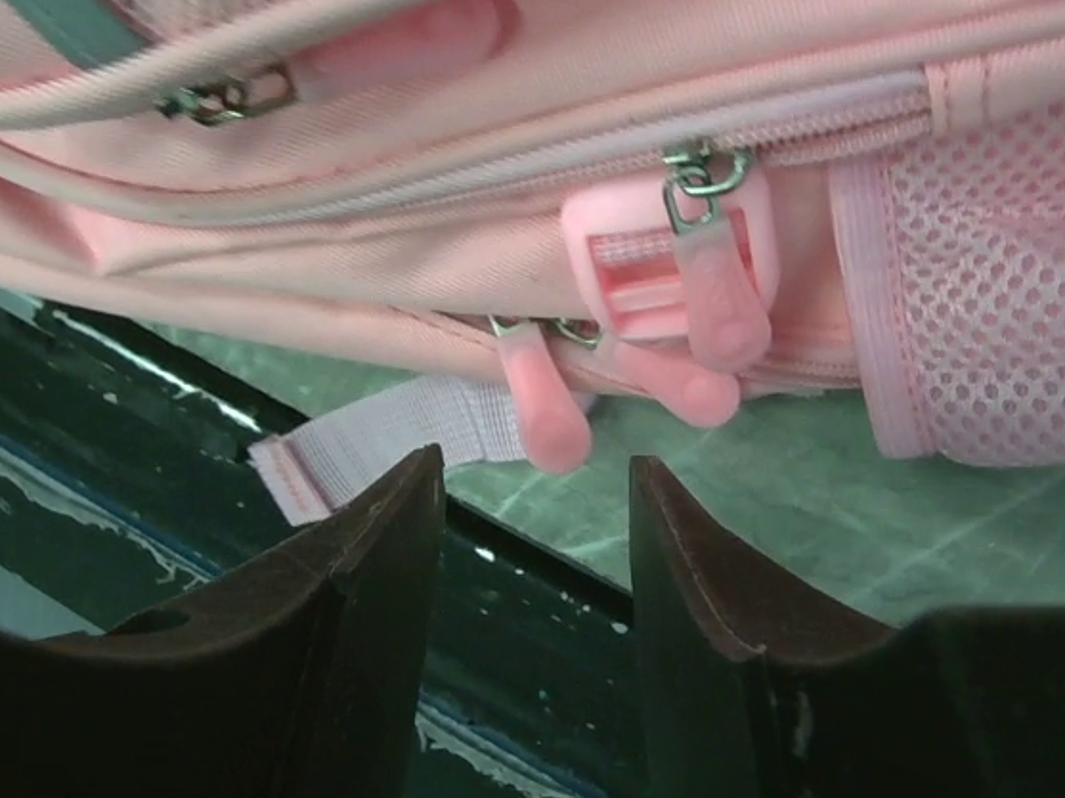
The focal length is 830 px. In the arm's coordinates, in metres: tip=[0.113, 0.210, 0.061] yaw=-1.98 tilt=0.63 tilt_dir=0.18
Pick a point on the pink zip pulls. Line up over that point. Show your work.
Pink zip pulls: at (553, 408)
Going straight down, the gripper lands at: (569, 429)
Gap right in the picture ≈ -0.003 m
Gap up in the picture ≈ 0.003 m
Picture right, in the arm's axes = (cos(yaw), sin(yaw)) = (cos(-1.98), sin(-1.98)) = (-0.398, -0.917)
Picture up, in the arm's axes = (-sin(yaw), cos(yaw)) = (0.917, -0.398)
Move = gap right * picture right + gap up * picture up = -0.003 * (-0.398, -0.917) + 0.003 * (0.917, -0.398) = (0.004, 0.002) m
Target = tip + move = (0.113, 0.210) + (0.004, 0.002) = (0.117, 0.212) m
Length of the move = sqrt(0.004^2 + 0.002^2) = 0.004 m
Lined up already (within 0.02 m)? 0.004 < 0.02, so yes
